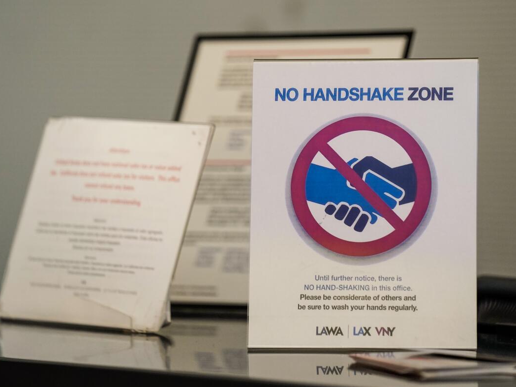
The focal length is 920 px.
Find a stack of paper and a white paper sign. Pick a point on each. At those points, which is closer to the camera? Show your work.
Stack of paper: pixel (439, 366), depth ≈ 78.2 cm
White paper sign: pixel (364, 206), depth ≈ 89.9 cm
Comparison: 78.2 < 89.9
Closer to the camera: stack of paper
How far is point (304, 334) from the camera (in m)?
0.88
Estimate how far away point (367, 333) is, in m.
0.89
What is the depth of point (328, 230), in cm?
89.7
